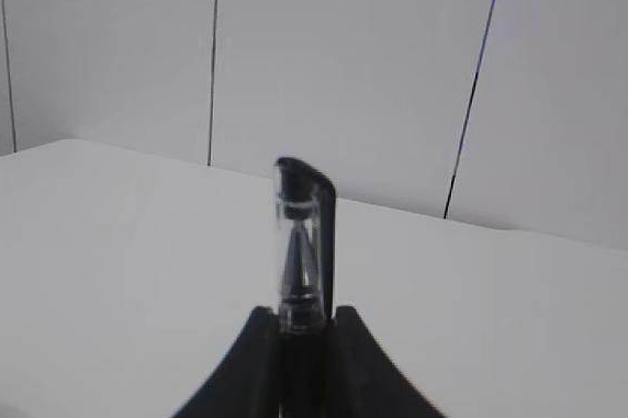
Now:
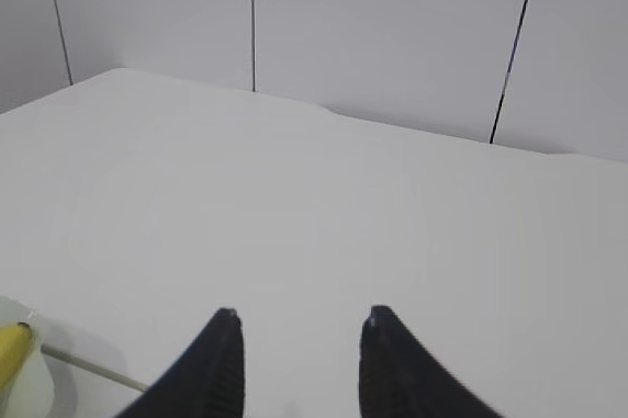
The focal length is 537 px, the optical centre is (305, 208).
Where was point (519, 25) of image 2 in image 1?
[468, 107]
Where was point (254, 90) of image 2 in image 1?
[209, 164]
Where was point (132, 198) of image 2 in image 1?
[70, 259]
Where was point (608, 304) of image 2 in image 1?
[577, 372]
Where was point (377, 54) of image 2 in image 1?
[333, 130]
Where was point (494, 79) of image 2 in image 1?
[446, 157]
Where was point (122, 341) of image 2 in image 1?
[42, 412]
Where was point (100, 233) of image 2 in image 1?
[29, 294]
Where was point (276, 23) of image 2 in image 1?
[234, 98]
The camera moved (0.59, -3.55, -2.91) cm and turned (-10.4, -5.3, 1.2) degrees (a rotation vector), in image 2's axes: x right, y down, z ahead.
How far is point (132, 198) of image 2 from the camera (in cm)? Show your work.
In image 1: (70, 259)
Lens distortion: small
Corrected for the turn = (70, 259) rotated by (10.4, 5.3, -1.2) degrees = (127, 165)
Parallax in y = 165 − 198 = -33 px
Pixels from centre = 165 − 208 = -43 px
Depth = (focal length × move down − pixels from centre × move ahead) ÷ parallax = (537 × (-3.55) − (-43) × (-2.91)) ÷ (-33) = (-1906.35 − 125.13) ÷ (-33) = -2031.48 ÷ (-33) = 61.6 cm
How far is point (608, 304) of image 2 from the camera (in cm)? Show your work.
In image 1: (577, 372)
Lens distortion: small
Corrected for the turn = (577, 372) rotated by (10.4, 5.3, -1.2) degrees = (633, 269)
Parallax in y = 269 − 304 = -35 px
Pixels from centre = 269 − 208 = 61 px
Depth = (focal length × move down − pixels from centre × move ahead) ÷ parallax = (537 × (-3.55) − 61 × (-2.91)) ÷ (-35) = (-1906.35 − (-177.51)) ÷ (-35) = -1728.84 ÷ (-35) = 49.4 cm
